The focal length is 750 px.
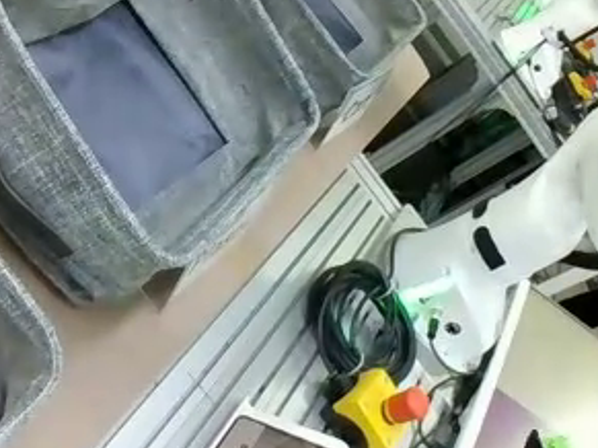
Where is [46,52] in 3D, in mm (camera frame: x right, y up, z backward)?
(-197, 136, -551)

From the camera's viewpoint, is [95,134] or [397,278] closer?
[95,134]

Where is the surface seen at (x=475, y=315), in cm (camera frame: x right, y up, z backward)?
(23.9, -12.1, -98.0)

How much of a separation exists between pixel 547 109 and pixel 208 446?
1618 mm

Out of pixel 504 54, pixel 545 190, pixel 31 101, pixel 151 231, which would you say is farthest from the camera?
pixel 504 54

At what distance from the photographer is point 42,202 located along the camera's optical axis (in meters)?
0.43

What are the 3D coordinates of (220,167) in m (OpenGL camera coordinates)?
(-0.067, 0.049, -0.636)

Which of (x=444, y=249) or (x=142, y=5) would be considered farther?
(x=444, y=249)

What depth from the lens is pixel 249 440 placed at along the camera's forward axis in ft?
2.22

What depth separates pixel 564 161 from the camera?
0.84 m

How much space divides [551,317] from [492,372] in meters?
0.22

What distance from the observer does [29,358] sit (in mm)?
377

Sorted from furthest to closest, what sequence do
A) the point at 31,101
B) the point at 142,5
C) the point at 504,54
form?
the point at 504,54
the point at 142,5
the point at 31,101

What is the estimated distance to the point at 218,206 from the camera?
0.54m

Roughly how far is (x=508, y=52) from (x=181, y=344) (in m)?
1.63

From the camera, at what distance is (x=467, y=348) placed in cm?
99.6

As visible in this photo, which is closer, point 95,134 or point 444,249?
point 95,134

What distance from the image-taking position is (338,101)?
0.74 meters

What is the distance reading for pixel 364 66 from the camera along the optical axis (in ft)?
3.02

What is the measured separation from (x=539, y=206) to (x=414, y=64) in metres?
0.32

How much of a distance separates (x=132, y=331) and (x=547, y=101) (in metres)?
1.75

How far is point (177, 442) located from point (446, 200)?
6.927 ft

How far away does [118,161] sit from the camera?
56.3 centimetres
